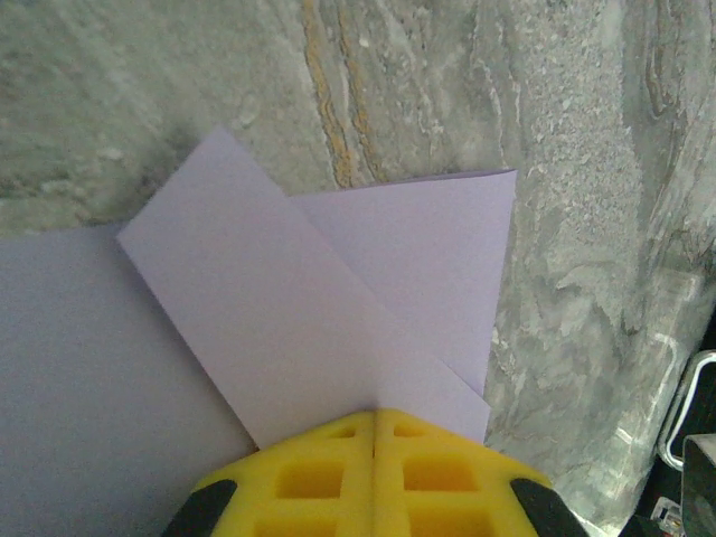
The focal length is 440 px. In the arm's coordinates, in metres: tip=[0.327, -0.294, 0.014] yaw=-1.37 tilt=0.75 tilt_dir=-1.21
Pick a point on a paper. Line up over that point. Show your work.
Paper: at (302, 349)
Spot straight below the gripper: (367, 432)
Gap right in the picture ≈ -0.017 m
Gap up in the picture ≈ 0.028 m
Picture right, in the arm's axes = (cos(yaw), sin(yaw)) = (cos(-1.37), sin(-1.37)) = (0.199, -0.980)
Picture up, in the arm's axes = (-sin(yaw), cos(yaw)) = (0.980, 0.199)
Move = gap right × picture right + gap up × picture up = -0.017 × (0.199, -0.980) + 0.028 × (0.980, 0.199) = (0.024, 0.022) m
Goal = tip + move = (0.327, -0.294) + (0.024, 0.022) = (0.351, -0.272) m
Length of the move = √(0.024² + 0.022²) = 0.033 m
Lined up before the move (within 0.02 m)? 0.033 ≥ 0.02, so no
